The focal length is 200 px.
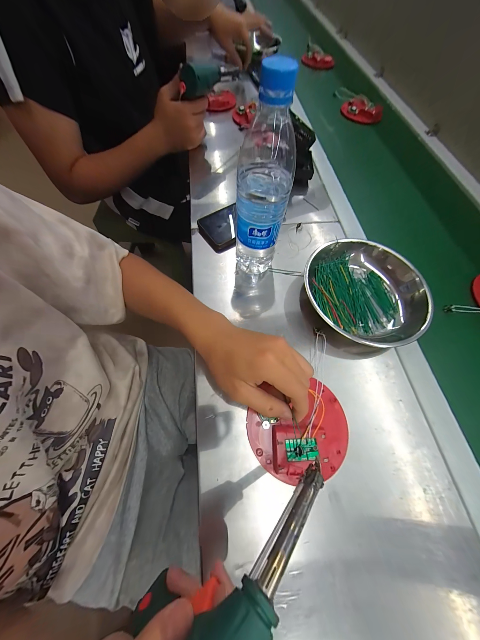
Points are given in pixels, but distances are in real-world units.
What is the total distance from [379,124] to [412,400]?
81.1 centimetres

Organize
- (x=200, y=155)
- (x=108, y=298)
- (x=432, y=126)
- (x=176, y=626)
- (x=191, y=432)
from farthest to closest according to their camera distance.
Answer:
(x=432, y=126) → (x=200, y=155) → (x=191, y=432) → (x=108, y=298) → (x=176, y=626)

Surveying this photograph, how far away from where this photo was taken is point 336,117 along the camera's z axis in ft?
2.104

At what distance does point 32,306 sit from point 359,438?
1.309 ft

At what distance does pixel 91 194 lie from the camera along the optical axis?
57.1 cm

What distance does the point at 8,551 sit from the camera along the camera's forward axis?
19.5 cm

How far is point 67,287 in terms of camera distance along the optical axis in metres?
0.229

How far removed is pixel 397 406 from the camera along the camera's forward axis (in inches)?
10.75

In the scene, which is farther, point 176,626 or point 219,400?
point 219,400

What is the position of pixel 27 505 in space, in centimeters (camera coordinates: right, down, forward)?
(-21.7, 18.9, 20.7)

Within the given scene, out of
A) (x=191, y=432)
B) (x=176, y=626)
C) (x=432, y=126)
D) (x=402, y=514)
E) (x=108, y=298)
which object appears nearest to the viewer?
(x=176, y=626)

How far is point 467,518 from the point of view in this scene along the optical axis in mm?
228

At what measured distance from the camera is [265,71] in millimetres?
158

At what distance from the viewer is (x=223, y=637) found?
0.364 ft

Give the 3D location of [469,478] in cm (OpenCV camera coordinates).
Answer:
(27.5, 19.1, 24.3)

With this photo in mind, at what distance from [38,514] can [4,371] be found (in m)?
0.165

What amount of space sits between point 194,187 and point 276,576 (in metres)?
0.737

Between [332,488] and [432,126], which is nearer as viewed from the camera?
[332,488]

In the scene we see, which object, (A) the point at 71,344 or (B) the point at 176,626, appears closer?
(B) the point at 176,626

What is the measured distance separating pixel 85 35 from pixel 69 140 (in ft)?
0.629

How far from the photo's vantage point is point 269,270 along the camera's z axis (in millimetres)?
352

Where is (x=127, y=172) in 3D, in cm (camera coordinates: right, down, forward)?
(-31.3, -40.9, 56.2)

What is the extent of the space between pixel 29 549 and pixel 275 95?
1.604 feet
